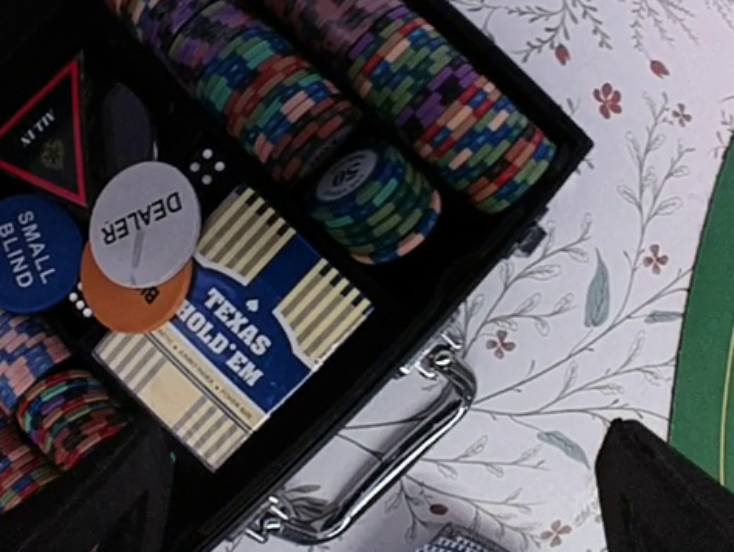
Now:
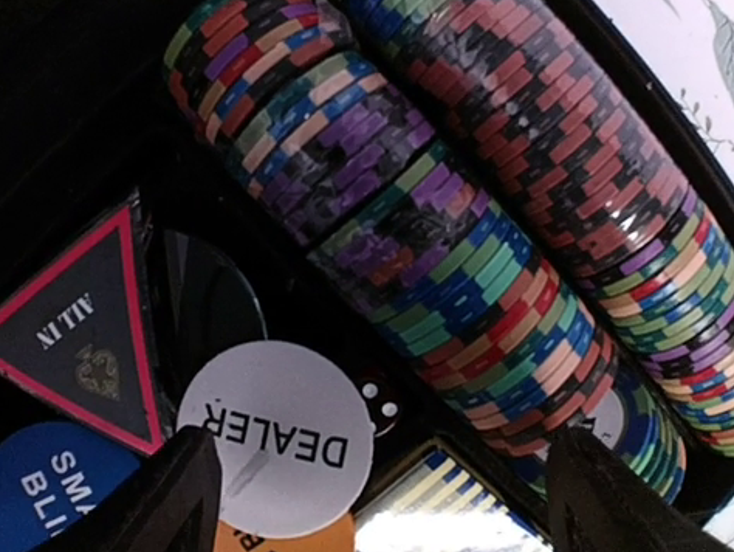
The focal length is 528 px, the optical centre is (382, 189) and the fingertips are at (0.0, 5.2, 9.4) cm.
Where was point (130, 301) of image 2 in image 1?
[74, 112]
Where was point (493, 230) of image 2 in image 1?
[257, 34]
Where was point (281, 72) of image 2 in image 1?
out of view
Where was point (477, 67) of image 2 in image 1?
out of view
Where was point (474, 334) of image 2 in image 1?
[244, 86]
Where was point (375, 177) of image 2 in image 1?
[190, 11]
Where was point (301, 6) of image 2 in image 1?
out of view
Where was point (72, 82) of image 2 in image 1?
out of view
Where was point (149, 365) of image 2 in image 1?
[81, 146]
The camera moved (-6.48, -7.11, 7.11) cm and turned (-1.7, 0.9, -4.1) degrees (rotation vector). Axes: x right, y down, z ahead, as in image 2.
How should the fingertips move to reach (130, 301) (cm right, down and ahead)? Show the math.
Match in image 1: (74, 112)
Lens distortion: too large to triangulate
Depth ~ 10.9 cm
Right of the camera ~ -5.7 cm
Down from the camera ~ 2.5 cm
From the fingertips = (right, down, depth) - fingertips = (-5.7, 2.5, 10.9) - (0.0, 5.2, 9.4) = (-5.7, -2.7, 1.5) cm
Is that point where the fingertips would close? no
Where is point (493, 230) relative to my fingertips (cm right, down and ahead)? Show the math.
Match in image 1: (257, 34)
Lens distortion: small
Corrected for the turn = (257, 34) rotated by (1.7, -0.9, 4.1) degrees = (259, 7)
Disparity in x = 259 - 493 = -234 px
Pixels from centre = 259 - 382 = -123 px
Depth = (focal length * move right - pixels from centre * move ahead) / disparity = (528 * (-6.48) - (-123) * 7.11) / (-234) = (-3421.44 - (-874.53)) / (-234) = -2546.91 / (-234) = 10.9 cm
Right of the camera = (x - centre x) * depth / focal length = (493 - 382) * 10.9 / 528 = 2.3 cm
Down from the camera = (y - centre y) * depth / focal length = (230 - 189) * 10.9 / 528 = 0.8 cm
From the fingertips = (right, down, depth) - fingertips = (2.3, 0.8, 10.9) - (0.0, 5.2, 9.4) = (2.3, -4.4, 1.5) cm
Is that point where the fingertips would close? no
